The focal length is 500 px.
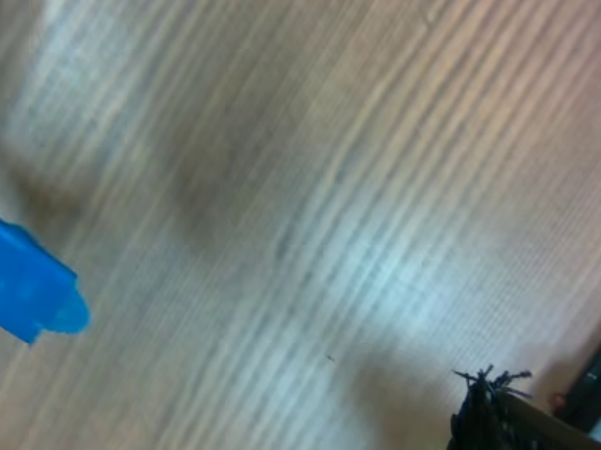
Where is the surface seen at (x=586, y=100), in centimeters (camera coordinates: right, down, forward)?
(14.4, -6.4, 27.9)

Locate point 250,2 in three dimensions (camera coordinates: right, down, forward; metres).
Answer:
(-0.022, -0.096, 0.213)

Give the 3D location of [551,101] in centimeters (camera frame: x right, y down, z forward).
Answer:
(12.4, -6.2, 27.2)

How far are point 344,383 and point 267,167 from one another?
0.406 feet

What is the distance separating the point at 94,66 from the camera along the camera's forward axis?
19.7cm

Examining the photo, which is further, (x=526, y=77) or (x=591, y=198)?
(x=591, y=198)

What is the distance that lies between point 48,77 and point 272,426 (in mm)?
203

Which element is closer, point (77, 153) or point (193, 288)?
point (77, 153)

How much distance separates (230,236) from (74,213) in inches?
2.83

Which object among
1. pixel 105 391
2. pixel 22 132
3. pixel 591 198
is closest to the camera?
pixel 22 132

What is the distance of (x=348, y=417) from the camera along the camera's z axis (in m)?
0.277

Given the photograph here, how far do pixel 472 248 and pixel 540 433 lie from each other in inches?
8.08

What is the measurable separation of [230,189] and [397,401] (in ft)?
0.502

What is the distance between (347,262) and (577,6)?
0.167 meters

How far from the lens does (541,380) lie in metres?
0.312

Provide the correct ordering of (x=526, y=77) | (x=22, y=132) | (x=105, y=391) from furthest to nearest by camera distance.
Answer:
1. (x=526, y=77)
2. (x=105, y=391)
3. (x=22, y=132)

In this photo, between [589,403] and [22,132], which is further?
[589,403]

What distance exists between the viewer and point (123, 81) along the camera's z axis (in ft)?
0.664

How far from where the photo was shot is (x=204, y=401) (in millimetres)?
248

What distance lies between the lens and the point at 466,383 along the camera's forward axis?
0.297 m

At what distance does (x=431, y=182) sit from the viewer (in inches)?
10.26

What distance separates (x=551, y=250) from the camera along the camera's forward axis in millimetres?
294

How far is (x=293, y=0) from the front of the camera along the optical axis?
219 millimetres
